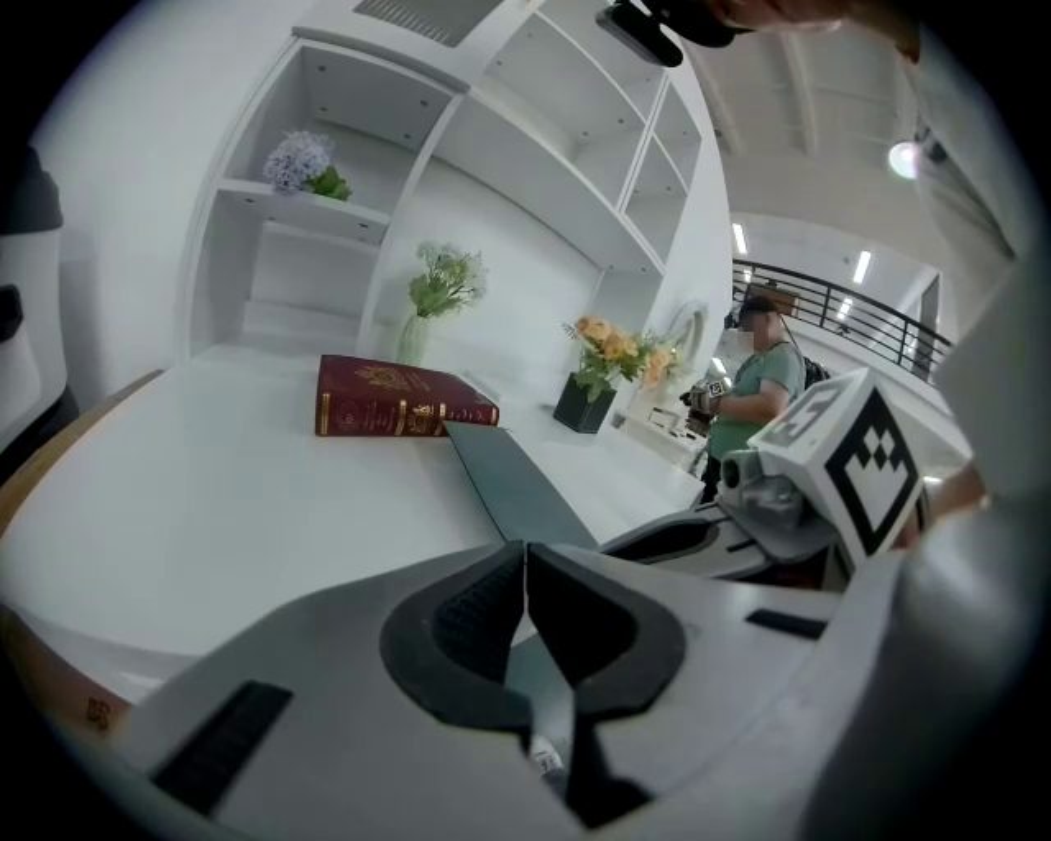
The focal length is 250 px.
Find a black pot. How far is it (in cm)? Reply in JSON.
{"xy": [582, 416], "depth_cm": 54.5}
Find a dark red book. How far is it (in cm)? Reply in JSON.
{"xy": [363, 395], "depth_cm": 22.7}
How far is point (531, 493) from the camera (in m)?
0.225
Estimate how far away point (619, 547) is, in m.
0.140
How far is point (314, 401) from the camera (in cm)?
25.2
